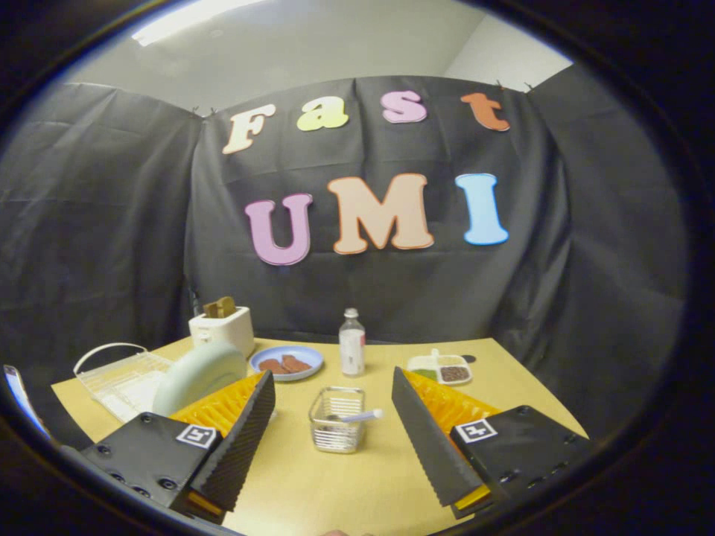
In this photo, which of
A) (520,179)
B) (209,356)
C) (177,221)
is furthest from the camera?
(177,221)

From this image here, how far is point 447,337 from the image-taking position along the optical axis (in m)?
0.84

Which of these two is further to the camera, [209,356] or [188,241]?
[188,241]

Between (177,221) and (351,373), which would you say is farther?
(177,221)

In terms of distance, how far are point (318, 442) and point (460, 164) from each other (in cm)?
108.2

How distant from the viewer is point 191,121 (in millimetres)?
869

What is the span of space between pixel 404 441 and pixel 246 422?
36.1cm

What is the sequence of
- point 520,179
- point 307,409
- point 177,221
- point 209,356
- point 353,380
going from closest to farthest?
point 209,356
point 307,409
point 353,380
point 520,179
point 177,221

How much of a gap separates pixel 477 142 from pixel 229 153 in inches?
46.14

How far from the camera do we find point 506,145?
2.590ft

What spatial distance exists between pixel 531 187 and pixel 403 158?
548 mm

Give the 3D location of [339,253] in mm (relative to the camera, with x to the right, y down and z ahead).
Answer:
(-67, -65, 942)

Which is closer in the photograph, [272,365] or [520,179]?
[272,365]

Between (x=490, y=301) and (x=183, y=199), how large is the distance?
1.42 meters

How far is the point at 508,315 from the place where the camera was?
776 millimetres

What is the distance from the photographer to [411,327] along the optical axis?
35.01 inches

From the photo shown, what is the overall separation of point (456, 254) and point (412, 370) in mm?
519

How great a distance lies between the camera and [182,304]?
931mm

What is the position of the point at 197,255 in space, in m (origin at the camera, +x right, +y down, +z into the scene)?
(-0.740, -0.074, 0.962)

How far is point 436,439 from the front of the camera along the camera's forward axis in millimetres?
65

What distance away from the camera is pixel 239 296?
3.296 feet

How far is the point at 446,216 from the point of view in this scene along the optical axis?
865 mm

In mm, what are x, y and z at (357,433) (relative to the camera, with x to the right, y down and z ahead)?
(6, 278, 279)
